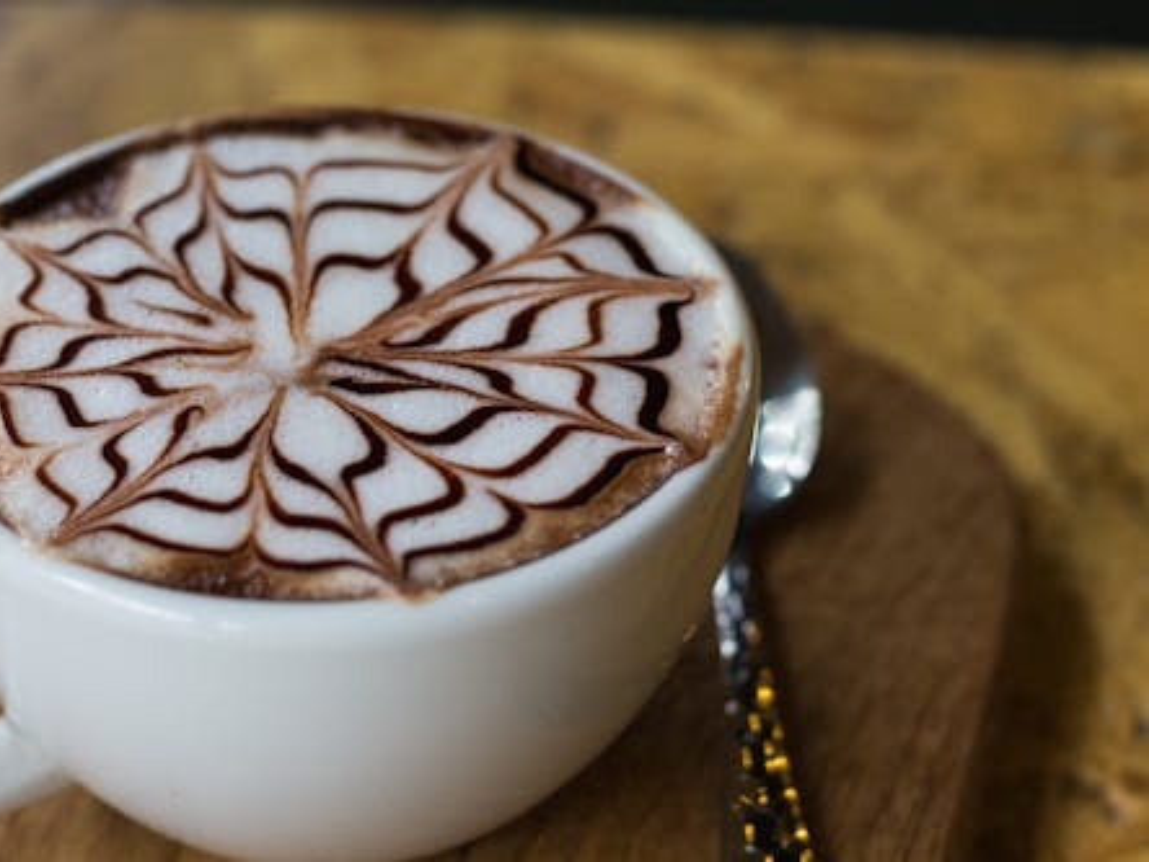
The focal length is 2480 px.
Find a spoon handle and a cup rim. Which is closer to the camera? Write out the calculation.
Spoon handle: at (754, 731), depth ≈ 32.4 cm
Cup rim: at (376, 604), depth ≈ 26.6 cm
Comparison: 26.6 < 32.4
Closer to the camera: cup rim
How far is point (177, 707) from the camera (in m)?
0.273
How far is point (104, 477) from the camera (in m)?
0.282
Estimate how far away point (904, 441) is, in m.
0.378
